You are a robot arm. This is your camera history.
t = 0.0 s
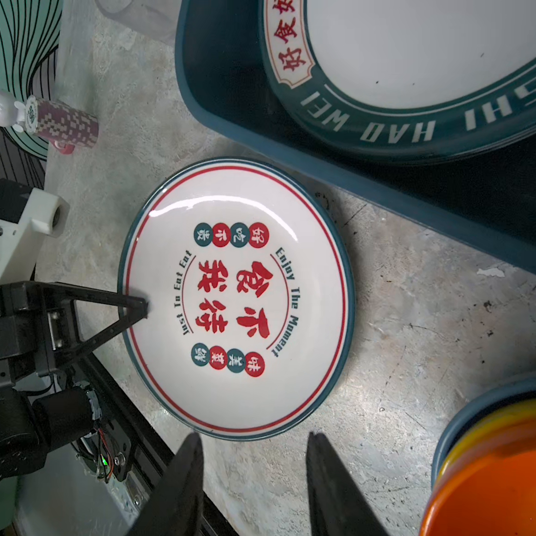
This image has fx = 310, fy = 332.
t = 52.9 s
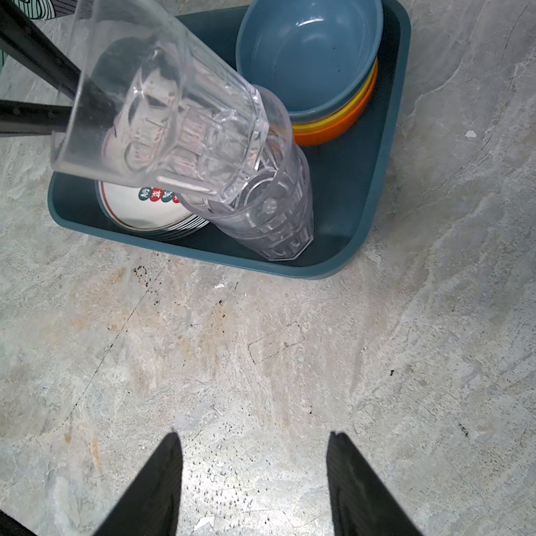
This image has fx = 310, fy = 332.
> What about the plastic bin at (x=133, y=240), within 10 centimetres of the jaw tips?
No
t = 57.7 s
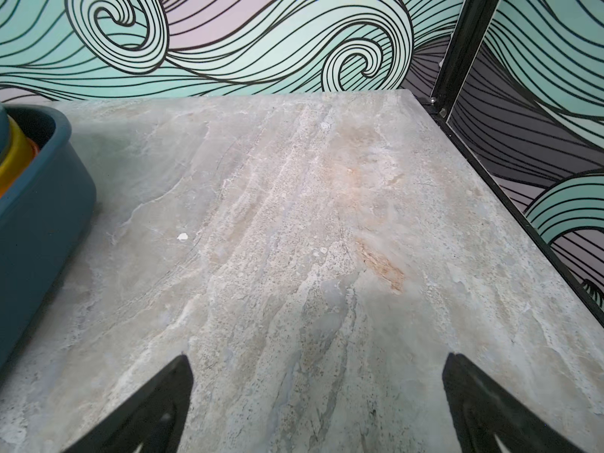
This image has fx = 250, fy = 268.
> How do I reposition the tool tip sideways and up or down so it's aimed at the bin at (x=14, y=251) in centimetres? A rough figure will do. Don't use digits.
Left seventeen centimetres and up one centimetre
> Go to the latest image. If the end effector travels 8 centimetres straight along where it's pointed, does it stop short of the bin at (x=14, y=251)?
No
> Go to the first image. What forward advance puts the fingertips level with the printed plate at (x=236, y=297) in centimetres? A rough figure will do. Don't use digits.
Sixteen centimetres
